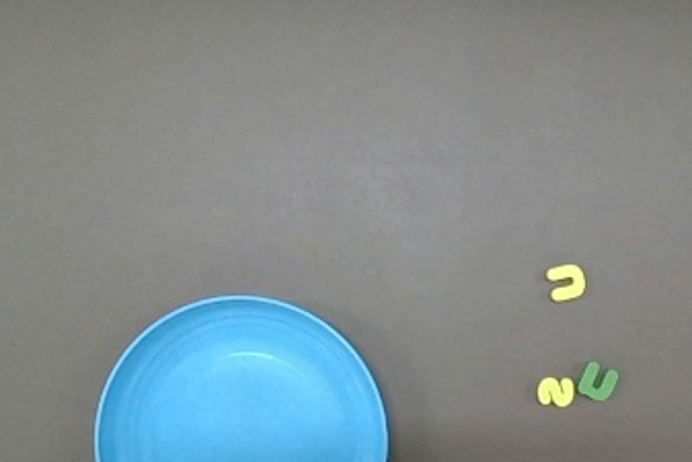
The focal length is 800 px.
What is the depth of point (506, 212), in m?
0.556
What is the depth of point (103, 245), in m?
0.560
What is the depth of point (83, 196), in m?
0.560
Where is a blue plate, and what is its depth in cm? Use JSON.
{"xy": [243, 417], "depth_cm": 55.6}
